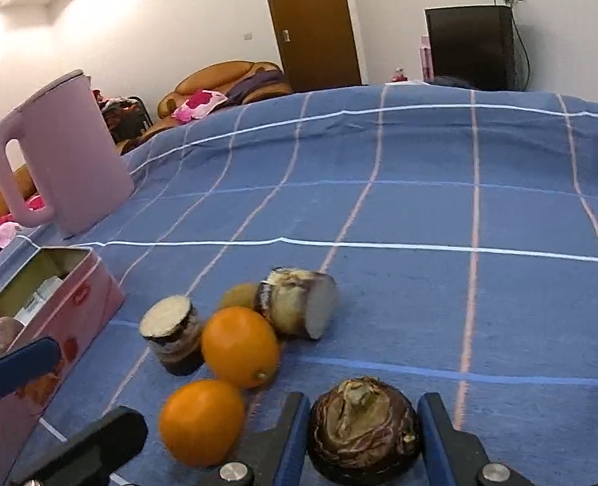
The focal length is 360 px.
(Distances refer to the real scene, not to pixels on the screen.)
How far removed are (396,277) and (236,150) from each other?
11.17 inches

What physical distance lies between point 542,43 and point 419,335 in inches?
60.77

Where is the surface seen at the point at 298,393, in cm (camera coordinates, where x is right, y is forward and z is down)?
(-0.1, 11.1, 4.9)

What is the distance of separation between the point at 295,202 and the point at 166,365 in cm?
17.6

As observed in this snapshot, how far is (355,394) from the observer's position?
0.103 m

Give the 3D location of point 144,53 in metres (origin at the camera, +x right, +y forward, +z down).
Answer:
(-1.903, 3.616, -2.298)

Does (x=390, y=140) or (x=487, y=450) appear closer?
(x=487, y=450)

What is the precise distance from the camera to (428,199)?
0.260 m

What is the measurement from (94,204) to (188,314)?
1.221 feet

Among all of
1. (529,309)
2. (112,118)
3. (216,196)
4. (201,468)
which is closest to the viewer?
(201,468)

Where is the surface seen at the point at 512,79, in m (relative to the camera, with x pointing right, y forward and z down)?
(0.841, 1.222, -0.735)

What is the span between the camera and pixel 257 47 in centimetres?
380.4

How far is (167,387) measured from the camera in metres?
0.175

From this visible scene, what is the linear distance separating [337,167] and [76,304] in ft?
0.822

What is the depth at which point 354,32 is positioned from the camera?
12.615ft

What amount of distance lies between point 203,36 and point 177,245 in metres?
4.263

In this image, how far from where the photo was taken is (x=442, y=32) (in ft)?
5.241

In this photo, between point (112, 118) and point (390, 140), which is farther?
point (112, 118)

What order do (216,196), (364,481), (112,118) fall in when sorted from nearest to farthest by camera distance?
(364,481) → (216,196) → (112,118)

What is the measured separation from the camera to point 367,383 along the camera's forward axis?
0.107 meters

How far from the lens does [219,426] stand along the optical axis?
123 mm

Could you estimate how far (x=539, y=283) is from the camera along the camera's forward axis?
163 millimetres

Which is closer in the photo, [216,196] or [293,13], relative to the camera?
[216,196]
